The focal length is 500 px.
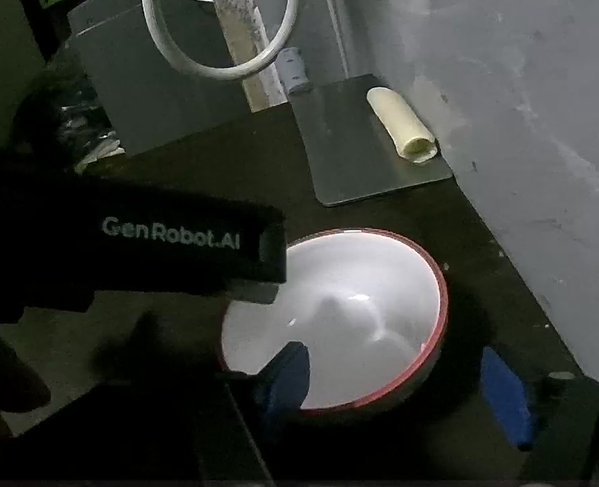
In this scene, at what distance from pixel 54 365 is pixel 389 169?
23.9cm

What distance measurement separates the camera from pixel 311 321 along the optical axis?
204mm

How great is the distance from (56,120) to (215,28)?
34.23 inches

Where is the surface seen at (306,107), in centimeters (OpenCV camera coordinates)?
(0.4, -11.1, 39.6)

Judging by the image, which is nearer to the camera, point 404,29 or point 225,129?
point 404,29

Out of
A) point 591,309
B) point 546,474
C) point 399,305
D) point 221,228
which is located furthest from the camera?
point 399,305

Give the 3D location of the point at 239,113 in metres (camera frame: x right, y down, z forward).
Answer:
(-0.140, -0.288, 1.084)

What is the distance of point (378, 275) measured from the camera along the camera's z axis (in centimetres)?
20.1

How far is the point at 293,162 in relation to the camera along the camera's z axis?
0.348 m

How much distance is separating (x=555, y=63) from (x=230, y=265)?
4.19 inches

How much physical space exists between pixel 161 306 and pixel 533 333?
19.6cm

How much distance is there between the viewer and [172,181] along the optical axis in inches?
15.12

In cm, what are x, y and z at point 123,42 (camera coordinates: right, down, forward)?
(-39.5, -42.0, 95.7)

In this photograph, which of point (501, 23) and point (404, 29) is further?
point (404, 29)

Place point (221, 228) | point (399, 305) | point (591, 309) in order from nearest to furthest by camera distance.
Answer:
point (221, 228) → point (591, 309) → point (399, 305)

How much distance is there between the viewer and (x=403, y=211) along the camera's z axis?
27.0 cm

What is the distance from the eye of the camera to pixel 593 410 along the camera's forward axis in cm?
7.1

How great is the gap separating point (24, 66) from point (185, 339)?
6.154 feet

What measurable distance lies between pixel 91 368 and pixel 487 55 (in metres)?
0.250

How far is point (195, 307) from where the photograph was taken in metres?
0.265

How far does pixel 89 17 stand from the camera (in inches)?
35.98

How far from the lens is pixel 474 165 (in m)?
0.233

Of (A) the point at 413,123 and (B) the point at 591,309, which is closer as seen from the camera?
(B) the point at 591,309
